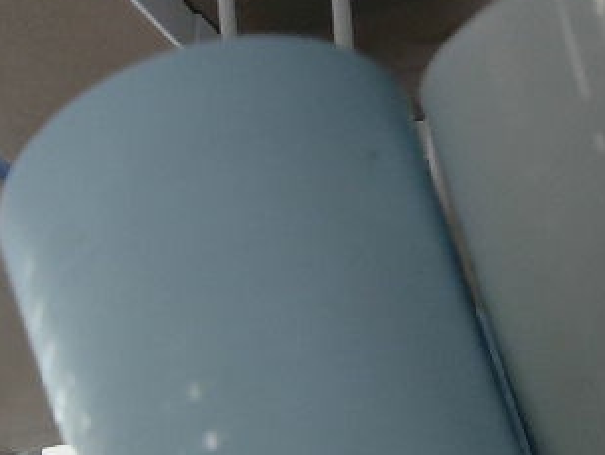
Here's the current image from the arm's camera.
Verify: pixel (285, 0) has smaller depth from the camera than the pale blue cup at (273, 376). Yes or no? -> No.
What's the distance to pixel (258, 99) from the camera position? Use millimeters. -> 137 mm.
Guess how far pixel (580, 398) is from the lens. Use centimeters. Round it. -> 11 cm.
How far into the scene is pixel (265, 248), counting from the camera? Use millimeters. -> 128 mm.
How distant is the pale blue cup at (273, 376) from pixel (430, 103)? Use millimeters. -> 50 mm.
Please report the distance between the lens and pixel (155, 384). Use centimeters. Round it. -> 13 cm.
